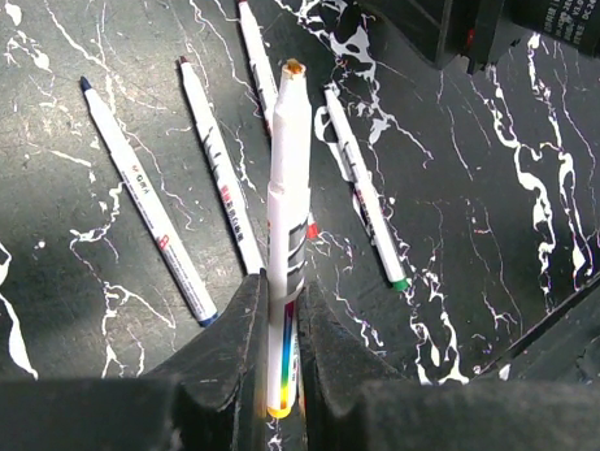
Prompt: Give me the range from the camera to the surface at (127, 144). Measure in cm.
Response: 23.7

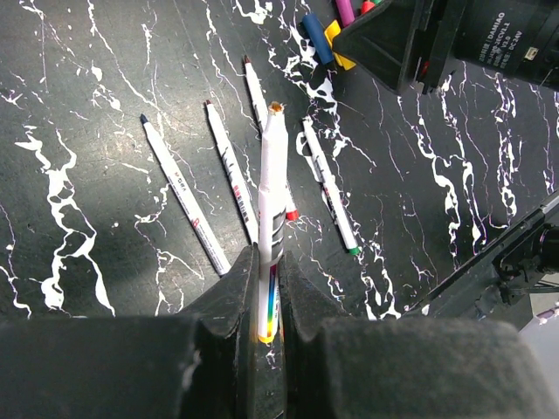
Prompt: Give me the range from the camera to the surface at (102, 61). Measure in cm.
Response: 22.6

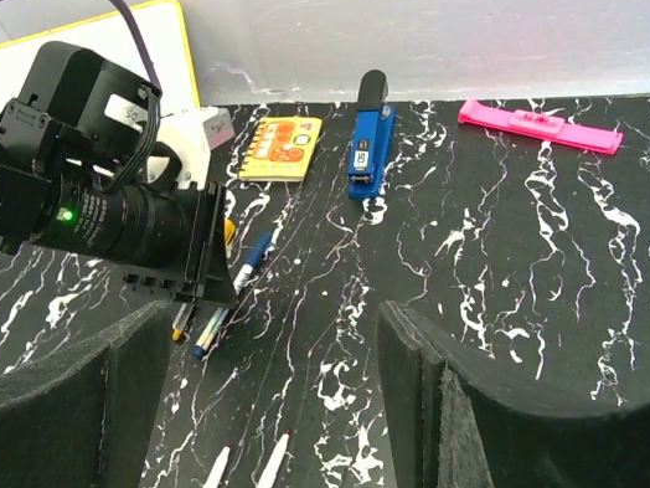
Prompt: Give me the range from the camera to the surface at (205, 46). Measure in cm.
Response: 65.1

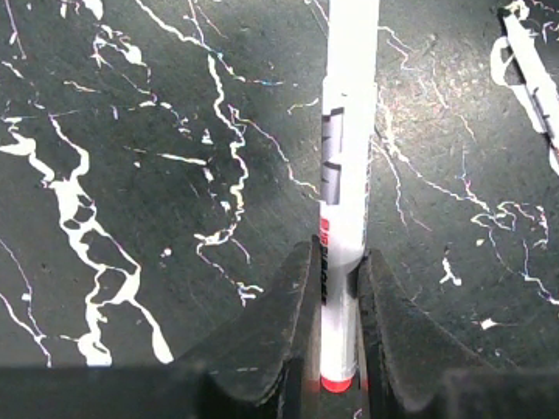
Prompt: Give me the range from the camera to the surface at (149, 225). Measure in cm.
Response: 25.9

